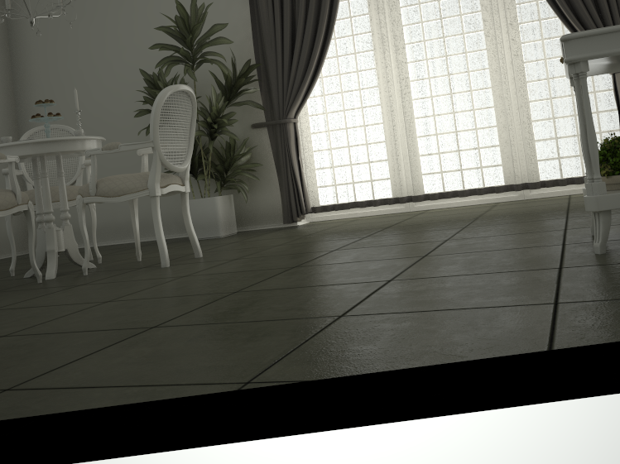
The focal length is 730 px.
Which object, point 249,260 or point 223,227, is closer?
point 249,260

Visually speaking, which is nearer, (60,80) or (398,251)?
(398,251)

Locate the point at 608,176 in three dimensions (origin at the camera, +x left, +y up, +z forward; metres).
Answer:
(-1.14, 0.21, 2.76)

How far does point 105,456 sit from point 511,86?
5.10 metres

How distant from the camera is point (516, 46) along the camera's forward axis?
18.9 feet

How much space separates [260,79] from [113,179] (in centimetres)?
246

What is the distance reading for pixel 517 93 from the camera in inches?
229

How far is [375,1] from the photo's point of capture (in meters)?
6.18

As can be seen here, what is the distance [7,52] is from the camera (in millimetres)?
7568

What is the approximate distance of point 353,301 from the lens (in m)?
2.33

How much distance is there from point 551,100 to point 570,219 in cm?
202

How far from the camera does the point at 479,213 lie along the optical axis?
17.4ft

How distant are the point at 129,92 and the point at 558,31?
4.06 m

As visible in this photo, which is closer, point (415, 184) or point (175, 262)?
point (175, 262)

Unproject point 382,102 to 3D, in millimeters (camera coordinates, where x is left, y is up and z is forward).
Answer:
(-629, 1117, 6221)

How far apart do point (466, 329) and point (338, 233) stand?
3390 millimetres

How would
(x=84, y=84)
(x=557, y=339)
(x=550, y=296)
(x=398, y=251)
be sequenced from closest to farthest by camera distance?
(x=557, y=339), (x=550, y=296), (x=398, y=251), (x=84, y=84)

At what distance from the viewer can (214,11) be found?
675 cm

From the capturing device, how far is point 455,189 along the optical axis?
6145 millimetres

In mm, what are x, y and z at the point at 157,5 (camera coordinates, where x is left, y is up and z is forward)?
(1488, 2201, 6947)

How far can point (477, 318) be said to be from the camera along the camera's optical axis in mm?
1845

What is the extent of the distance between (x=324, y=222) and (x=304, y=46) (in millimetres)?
1571

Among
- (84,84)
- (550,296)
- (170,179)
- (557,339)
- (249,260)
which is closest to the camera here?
(557,339)
